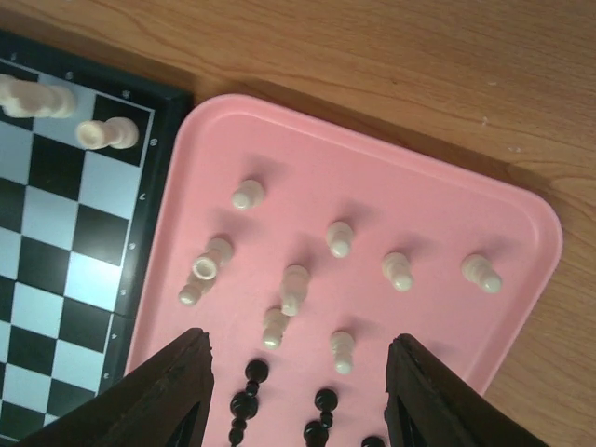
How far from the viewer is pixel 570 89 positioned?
0.189 meters

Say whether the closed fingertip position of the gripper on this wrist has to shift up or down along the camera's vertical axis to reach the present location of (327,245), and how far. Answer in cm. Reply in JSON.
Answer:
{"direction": "up", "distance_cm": 2.0}

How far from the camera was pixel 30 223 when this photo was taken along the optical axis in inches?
8.48

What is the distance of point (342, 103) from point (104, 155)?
135mm

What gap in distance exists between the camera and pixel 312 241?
0.219m

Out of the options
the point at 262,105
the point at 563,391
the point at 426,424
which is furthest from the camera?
the point at 563,391

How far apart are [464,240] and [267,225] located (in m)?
0.115

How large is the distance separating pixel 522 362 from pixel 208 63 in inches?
10.43

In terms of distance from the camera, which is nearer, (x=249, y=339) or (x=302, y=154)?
(x=302, y=154)

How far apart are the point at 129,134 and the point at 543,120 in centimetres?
22.1

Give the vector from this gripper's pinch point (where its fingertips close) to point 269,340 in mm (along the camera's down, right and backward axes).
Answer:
(34, -18, -114)

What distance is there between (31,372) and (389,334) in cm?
24.2

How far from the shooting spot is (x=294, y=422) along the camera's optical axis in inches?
10.01

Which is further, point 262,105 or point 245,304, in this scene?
point 245,304

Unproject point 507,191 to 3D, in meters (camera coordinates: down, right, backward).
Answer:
(-0.017, 0.114, -0.197)

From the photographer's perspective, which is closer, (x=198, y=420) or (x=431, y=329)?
(x=198, y=420)

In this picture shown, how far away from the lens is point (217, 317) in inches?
9.35

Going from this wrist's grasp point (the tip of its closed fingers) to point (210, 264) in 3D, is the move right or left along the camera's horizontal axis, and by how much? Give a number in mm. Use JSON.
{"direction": "left", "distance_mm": 48}

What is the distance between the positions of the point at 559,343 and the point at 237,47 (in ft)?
0.859

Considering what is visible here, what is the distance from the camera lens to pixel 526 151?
19.9 cm

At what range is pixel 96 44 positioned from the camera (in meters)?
0.202

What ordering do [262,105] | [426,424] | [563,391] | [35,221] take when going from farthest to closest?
1. [563,391]
2. [35,221]
3. [262,105]
4. [426,424]

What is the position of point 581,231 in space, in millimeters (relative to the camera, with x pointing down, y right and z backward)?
(5, 163, -207)

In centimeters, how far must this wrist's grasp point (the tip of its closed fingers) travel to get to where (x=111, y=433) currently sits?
5.3

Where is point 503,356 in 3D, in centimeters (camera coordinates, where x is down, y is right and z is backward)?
(7.9, 12.2, -21.5)

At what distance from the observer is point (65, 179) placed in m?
0.207

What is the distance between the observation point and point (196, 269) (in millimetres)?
197
